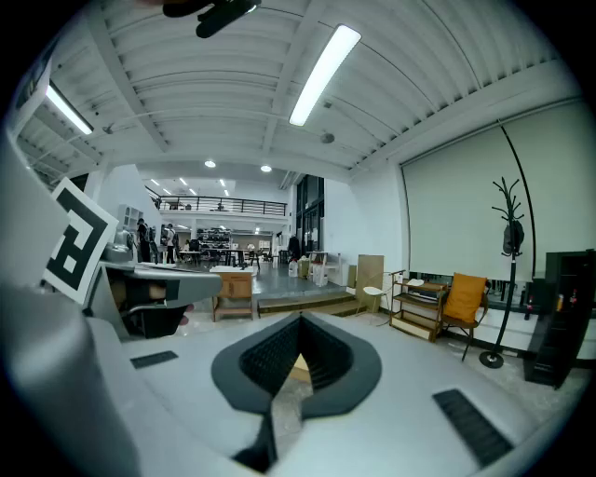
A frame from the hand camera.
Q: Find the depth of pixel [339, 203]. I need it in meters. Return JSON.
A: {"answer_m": 3.52}
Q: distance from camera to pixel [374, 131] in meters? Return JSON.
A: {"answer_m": 1.76}
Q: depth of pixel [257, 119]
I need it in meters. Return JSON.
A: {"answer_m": 1.61}
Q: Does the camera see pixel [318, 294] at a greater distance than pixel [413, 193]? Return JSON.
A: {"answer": true}
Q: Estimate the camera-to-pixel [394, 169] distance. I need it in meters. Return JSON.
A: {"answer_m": 2.00}
